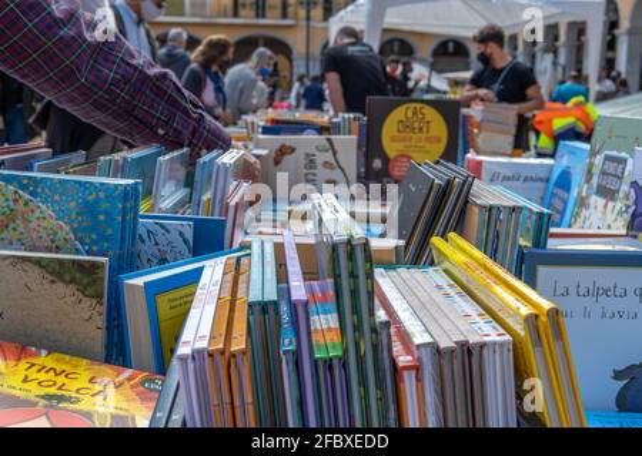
Please tell me whether the blue book @ column 157, row 309 or the teal book cover @ column 567, row 181 is farther from the camera. Use a full sentence.
Depth comparison of the blue book @ column 157, row 309 and the teal book cover @ column 567, row 181: the farther is the teal book cover.
Measure longest side of the stack of book @ column 368, row 341. Use a full sentence.
In the real world, the longest dimension of the stack of book @ column 368, row 341 is about 47 cm.
